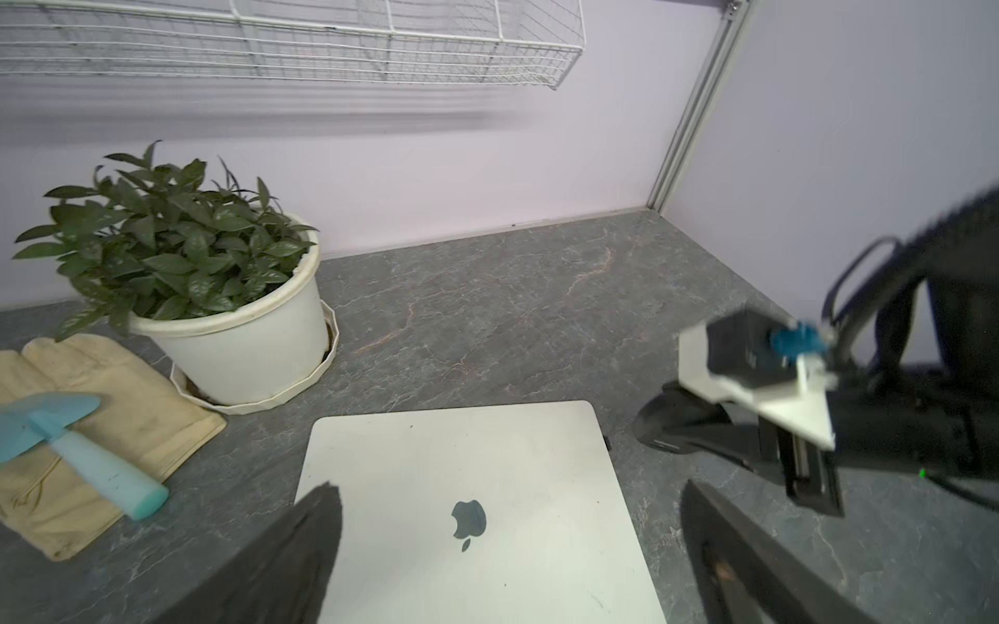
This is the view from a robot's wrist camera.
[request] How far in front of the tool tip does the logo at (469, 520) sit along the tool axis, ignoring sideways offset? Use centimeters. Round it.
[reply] 14 centimeters
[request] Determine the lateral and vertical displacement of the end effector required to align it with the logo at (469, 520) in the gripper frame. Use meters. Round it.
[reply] left 0.03 meters / down 0.22 meters
